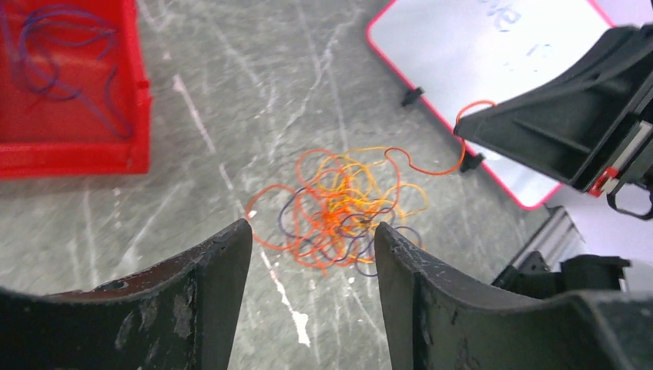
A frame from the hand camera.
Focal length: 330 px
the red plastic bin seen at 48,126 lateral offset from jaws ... 9.4 inches left
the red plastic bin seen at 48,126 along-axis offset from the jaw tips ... 5.5 inches
